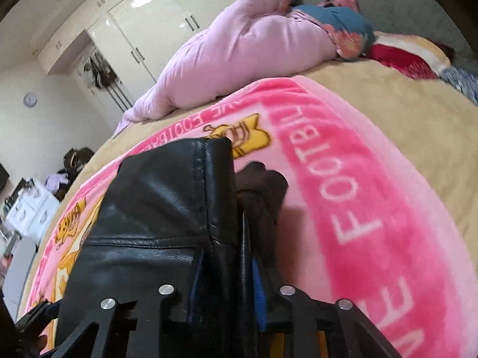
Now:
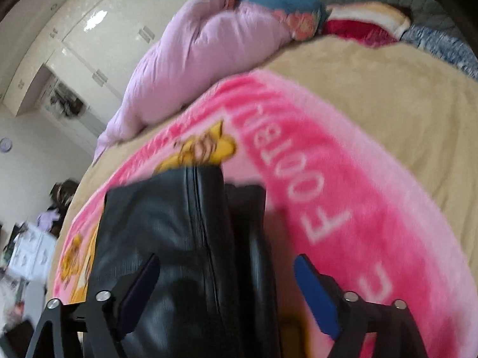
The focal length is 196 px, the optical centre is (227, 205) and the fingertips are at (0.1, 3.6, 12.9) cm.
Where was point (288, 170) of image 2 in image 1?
[322, 171]
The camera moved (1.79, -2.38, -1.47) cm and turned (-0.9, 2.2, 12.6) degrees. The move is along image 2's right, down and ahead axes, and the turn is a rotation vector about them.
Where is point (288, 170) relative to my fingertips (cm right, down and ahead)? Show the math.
Match in image 1: (322, 171)
Lens distortion: too large to triangulate
Depth ≈ 21.9 cm
Right of the camera ≈ 7.2 cm
Down from the camera ≈ -4.1 cm
Offset = (right, down, depth) - fingertips = (7.2, -4.1, 21.9) - (0.1, 3.6, 12.9) = (7.1, -7.7, 9.0) cm
Would the fingertips close on that exact spot? no
